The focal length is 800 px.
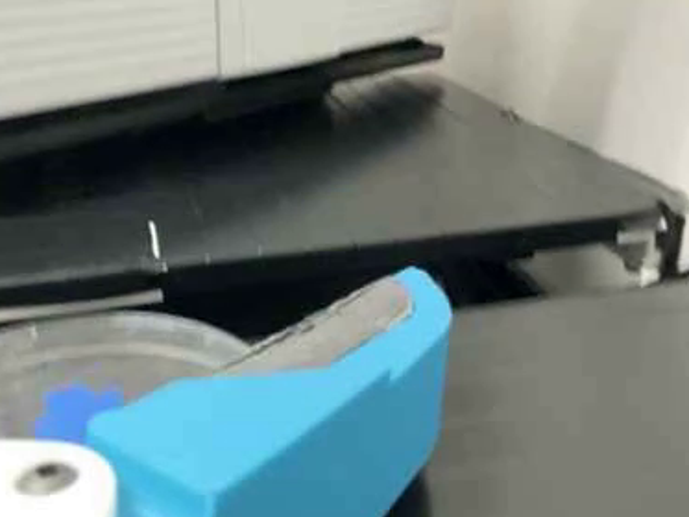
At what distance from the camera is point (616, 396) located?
7.61 inches

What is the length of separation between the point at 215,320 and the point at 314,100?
0.692ft

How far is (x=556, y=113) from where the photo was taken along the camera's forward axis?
1.596 feet

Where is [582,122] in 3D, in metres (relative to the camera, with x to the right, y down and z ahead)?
(0.137, -0.079, 0.467)

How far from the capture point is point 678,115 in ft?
1.32

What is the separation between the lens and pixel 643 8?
1.345ft

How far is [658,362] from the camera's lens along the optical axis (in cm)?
20.6

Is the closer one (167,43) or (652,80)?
(167,43)

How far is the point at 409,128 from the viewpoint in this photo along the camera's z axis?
1.360 feet

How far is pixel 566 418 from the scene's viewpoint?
186 millimetres

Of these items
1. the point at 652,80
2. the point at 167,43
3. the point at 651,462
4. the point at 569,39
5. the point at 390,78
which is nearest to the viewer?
the point at 651,462

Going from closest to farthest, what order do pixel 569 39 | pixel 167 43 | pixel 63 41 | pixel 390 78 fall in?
pixel 63 41 → pixel 167 43 → pixel 569 39 → pixel 390 78

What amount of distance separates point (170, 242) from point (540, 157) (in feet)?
0.59

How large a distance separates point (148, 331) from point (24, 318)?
0.08 m

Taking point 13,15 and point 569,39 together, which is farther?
point 569,39

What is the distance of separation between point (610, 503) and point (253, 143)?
26.4 centimetres

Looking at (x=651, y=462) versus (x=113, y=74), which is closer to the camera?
(x=651, y=462)

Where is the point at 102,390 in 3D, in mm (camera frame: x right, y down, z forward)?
(-56, 31, 189)

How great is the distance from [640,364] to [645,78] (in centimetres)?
25.8

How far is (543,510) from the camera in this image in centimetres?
16.1

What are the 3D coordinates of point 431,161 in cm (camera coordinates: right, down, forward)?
(4.0, -4.5, 36.6)

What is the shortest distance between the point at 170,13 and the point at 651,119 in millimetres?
249

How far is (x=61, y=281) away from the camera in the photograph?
0.26 metres
